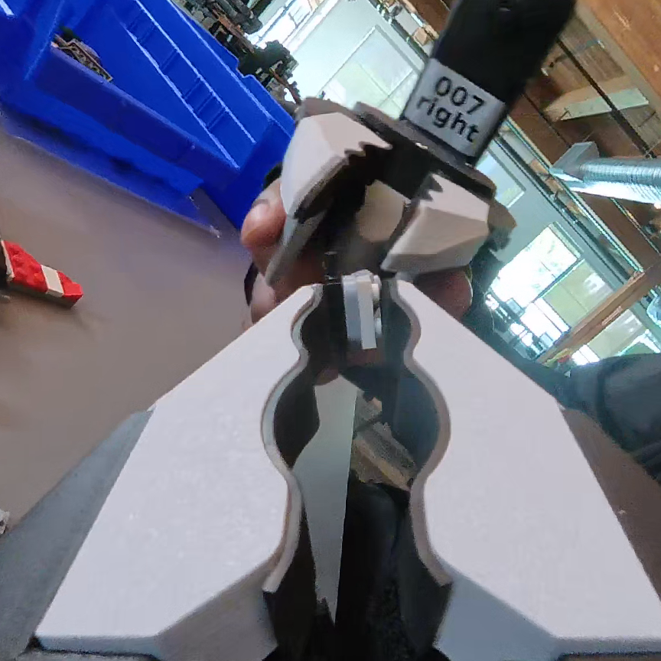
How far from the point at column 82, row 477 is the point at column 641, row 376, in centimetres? 42.9 centimetres
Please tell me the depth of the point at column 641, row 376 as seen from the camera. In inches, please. 16.9 inches
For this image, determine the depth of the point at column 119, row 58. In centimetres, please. 64.4 centimetres
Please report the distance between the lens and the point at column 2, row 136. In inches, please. 15.0 inches
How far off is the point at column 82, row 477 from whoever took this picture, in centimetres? 8.4 centimetres
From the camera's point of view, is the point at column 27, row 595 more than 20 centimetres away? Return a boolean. false
